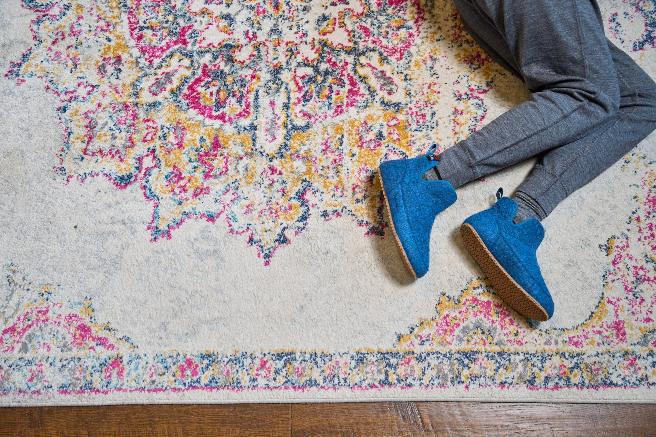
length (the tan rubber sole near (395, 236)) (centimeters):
26
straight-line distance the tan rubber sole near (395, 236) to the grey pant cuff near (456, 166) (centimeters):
23
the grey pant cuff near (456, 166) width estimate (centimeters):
9
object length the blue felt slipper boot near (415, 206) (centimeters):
28
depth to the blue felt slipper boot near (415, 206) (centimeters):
108
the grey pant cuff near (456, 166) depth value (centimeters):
111
